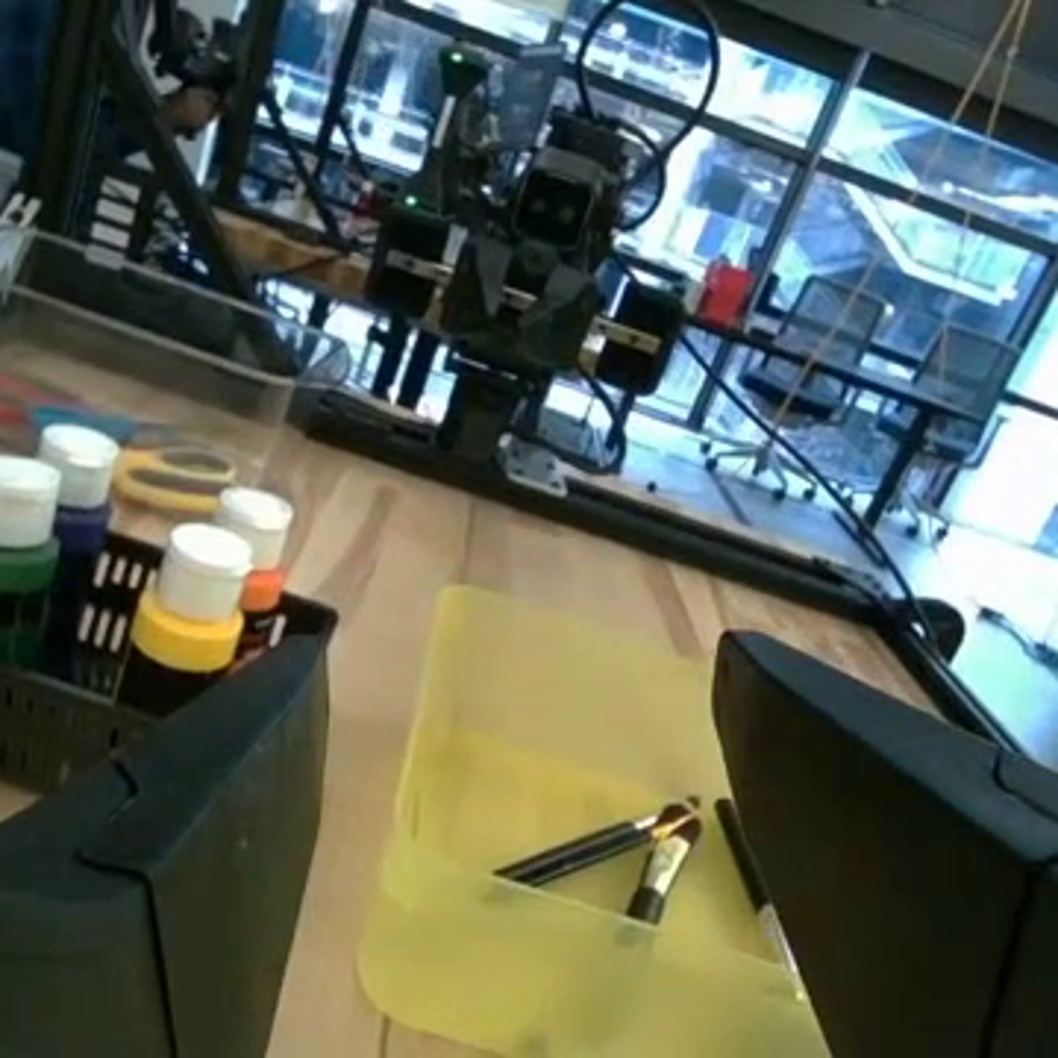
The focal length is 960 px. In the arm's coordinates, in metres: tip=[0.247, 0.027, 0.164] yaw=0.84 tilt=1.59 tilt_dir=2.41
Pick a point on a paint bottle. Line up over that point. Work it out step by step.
Paint bottle: at (4, 548)
Where the gripper would land: below the picture
Error right in the picture: about -0.130 m
Error up in the picture: about 0.183 m
Picture right, in the arm's axes = (cos(yaw), sin(yaw)) = (cos(0.84), sin(0.84)) = (0.667, 0.745)
Picture up, in the arm's axes = (-sin(yaw), cos(yaw)) = (-0.745, 0.667)
Move = error right * picture right + error up * picture up = -0.130 * (0.667, 0.745) + 0.183 * (-0.745, 0.667) = (-0.223, 0.025) m
Target = tip + move = (0.247, 0.027) + (-0.223, 0.025) = (0.024, 0.052) m
Length of the move = sqrt((-0.223)^2 + 0.025^2) = 0.224 m
Lined up before the move (within 0.02 m)? 0.224 >= 0.02, so no
